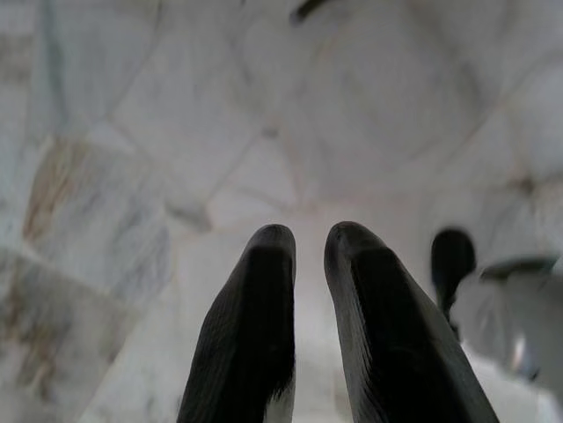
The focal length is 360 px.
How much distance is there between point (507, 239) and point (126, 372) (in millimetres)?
864

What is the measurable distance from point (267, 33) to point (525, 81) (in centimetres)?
51.0

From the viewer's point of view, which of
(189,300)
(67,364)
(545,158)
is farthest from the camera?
(67,364)

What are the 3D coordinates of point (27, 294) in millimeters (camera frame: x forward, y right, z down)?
(917, -664, 221)

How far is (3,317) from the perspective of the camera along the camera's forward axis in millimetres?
935

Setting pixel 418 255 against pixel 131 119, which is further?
pixel 131 119

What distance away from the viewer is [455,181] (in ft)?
2.095

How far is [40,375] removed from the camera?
35.62 inches

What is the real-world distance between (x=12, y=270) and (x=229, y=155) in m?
0.676

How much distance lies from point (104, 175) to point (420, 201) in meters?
0.724

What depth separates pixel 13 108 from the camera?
36.90 inches

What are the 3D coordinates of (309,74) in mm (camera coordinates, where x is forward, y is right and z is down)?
(720, 52, -274)

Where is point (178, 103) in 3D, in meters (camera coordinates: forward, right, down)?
(0.831, -0.246, -0.248)

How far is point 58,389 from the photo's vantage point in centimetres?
88.9

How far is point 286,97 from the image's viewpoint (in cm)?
73.1

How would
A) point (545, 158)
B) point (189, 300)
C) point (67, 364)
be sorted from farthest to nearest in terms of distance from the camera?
point (67, 364) → point (189, 300) → point (545, 158)

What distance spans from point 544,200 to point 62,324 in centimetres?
108.9

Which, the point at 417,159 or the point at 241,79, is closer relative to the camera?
the point at 417,159

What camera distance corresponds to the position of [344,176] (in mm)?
686

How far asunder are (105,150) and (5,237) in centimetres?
37.8

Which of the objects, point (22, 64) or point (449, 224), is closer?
point (449, 224)

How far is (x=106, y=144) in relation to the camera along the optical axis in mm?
868

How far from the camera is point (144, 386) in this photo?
0.824 metres
